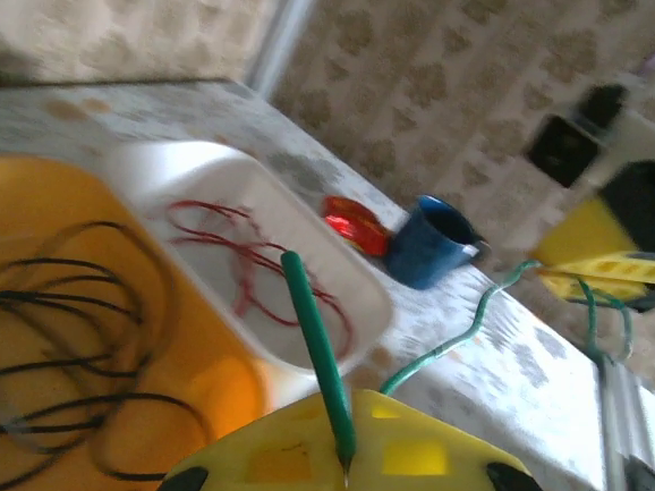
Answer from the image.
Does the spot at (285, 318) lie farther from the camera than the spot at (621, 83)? Yes.
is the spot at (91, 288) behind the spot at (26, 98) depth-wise No.
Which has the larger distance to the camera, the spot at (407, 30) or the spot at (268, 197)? The spot at (407, 30).
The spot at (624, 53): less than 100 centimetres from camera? Yes.
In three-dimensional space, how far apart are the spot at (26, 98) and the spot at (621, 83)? 50.9 centimetres.
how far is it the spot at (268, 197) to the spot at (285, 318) 12.2 centimetres.
